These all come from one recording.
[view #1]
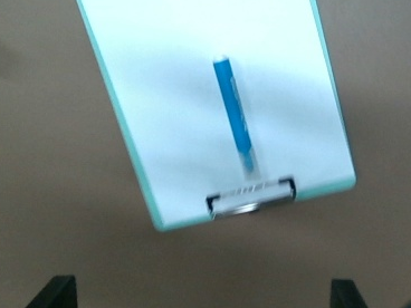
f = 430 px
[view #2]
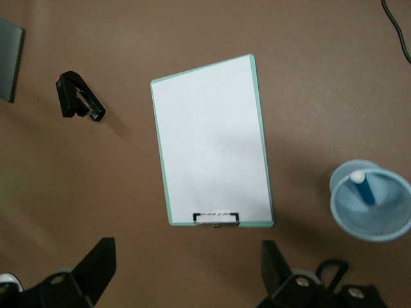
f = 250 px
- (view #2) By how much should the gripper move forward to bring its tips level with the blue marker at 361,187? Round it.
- 6 inches
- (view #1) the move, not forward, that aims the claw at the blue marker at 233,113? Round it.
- 0 inches right and 2 inches up
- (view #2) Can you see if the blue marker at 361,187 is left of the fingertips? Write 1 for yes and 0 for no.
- 0
